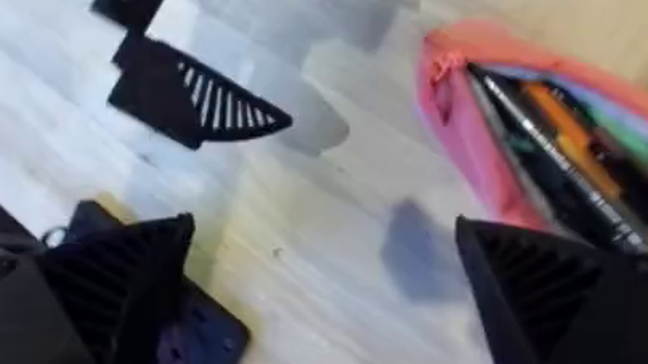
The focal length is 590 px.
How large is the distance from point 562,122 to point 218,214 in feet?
0.885

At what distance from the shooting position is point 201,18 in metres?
0.479

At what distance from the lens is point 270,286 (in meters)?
0.458

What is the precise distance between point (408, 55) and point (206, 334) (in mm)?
269

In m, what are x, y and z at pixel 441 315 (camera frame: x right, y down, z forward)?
(0.080, 0.091, 0.404)

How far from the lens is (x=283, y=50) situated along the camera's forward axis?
0.450m

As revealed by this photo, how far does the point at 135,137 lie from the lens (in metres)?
0.509

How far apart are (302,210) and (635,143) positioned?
22.9cm

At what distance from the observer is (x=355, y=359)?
0.430 m

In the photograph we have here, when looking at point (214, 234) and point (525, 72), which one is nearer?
point (525, 72)

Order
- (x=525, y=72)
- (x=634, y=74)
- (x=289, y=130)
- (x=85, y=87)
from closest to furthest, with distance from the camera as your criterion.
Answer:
(x=525, y=72)
(x=634, y=74)
(x=289, y=130)
(x=85, y=87)

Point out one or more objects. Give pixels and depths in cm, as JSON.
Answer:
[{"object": "pink pencil pouch", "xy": [610, 161], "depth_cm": 32.2}]

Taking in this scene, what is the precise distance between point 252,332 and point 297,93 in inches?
7.53

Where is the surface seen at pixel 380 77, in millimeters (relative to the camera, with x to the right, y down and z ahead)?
(41, -75, 419)

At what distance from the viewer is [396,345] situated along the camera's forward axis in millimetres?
417

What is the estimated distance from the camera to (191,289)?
48.1 centimetres

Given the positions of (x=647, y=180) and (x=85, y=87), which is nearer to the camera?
(x=647, y=180)

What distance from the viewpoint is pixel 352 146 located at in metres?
0.428
